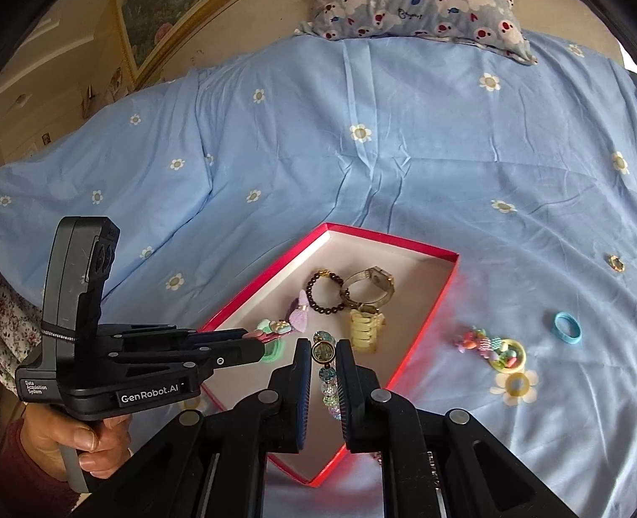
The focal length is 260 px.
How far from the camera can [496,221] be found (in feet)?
1.05

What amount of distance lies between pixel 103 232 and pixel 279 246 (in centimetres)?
31.7

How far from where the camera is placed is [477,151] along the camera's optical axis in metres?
0.41

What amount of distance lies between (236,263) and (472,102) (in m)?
0.57

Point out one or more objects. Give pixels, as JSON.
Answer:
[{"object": "clear beaded bracelet", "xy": [328, 382]}]

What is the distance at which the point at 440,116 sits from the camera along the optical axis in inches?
17.13

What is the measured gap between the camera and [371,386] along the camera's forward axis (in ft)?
0.26

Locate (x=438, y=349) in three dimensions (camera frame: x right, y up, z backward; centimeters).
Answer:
(11.3, -8.3, -21.4)

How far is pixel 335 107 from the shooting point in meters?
0.51

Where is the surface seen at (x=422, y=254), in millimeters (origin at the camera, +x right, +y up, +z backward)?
(132, 8, -311)

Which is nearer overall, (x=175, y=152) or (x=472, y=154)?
(x=472, y=154)

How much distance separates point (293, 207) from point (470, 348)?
46.7cm

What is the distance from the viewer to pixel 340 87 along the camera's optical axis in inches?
19.60

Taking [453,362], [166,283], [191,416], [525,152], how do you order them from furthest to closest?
[166,283], [525,152], [453,362], [191,416]

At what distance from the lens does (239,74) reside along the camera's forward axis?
617 mm

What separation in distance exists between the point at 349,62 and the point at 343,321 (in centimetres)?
56.5

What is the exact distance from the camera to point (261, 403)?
67 millimetres

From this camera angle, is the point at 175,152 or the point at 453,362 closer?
the point at 453,362
